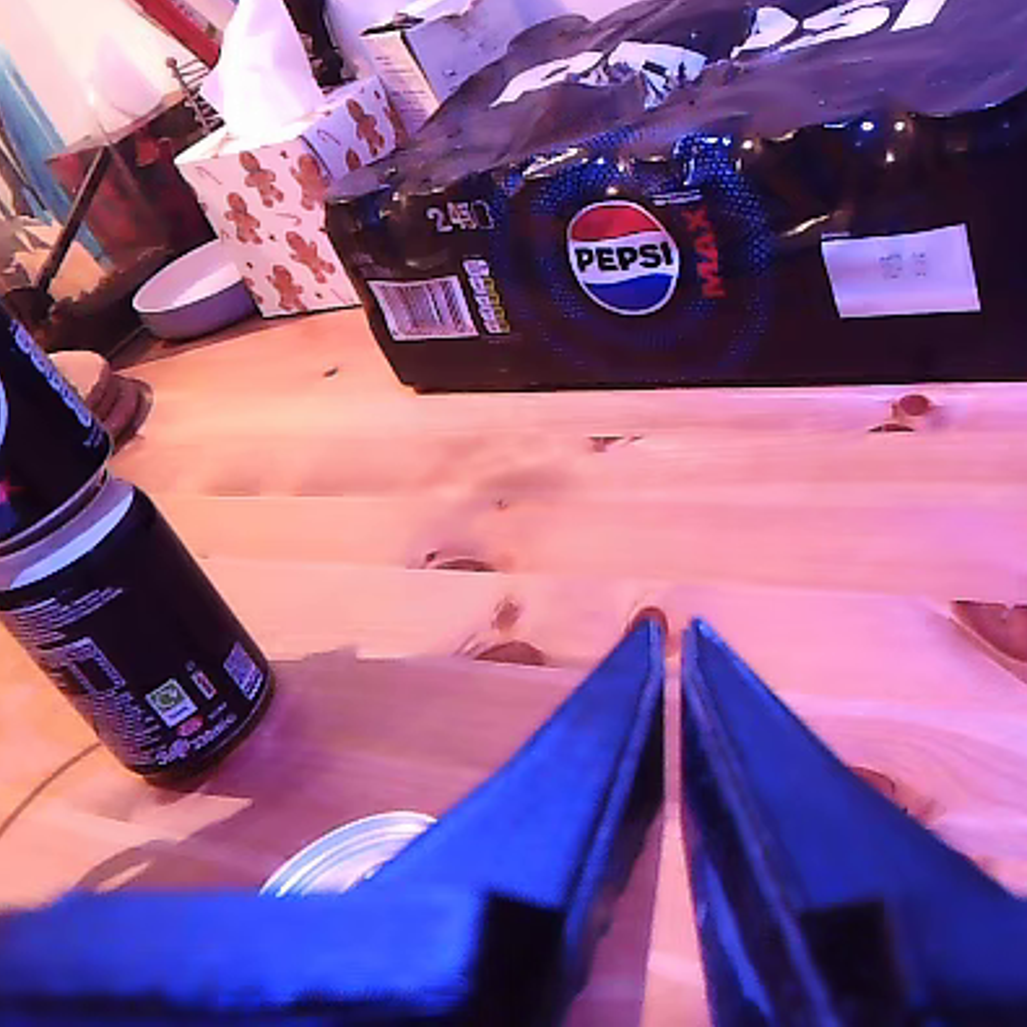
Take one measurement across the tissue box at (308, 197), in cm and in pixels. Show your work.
Real span ~ 12.5 cm
Edge pixels: (283, 130), (349, 305)
Span in the image = sqrt((349 - 283)**2 + (305 - 130)**2) = 187 px
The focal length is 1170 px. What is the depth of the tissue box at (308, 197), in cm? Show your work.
Distance from the camera = focal length * real span / span in the image = 1170 * 12.5 / 187 = 78.2 cm
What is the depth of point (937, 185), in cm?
45.1
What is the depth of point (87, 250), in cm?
95.8
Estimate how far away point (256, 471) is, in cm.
65.8
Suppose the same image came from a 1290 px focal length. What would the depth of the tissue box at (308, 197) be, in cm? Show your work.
Distance from the camera = focal length * real span / span in the image = 1290 * 12.5 / 187 = 86.2 cm
